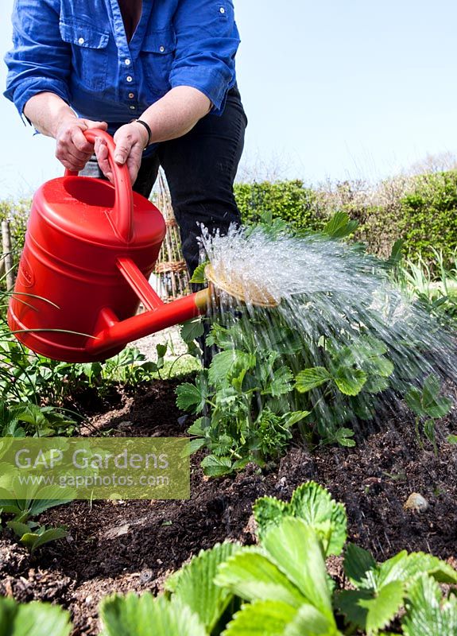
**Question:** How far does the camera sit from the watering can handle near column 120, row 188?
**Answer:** 1.65 m

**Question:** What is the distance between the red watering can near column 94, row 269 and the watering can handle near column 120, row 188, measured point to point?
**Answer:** 0.17 m

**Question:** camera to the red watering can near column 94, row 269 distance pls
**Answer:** 1.70 m

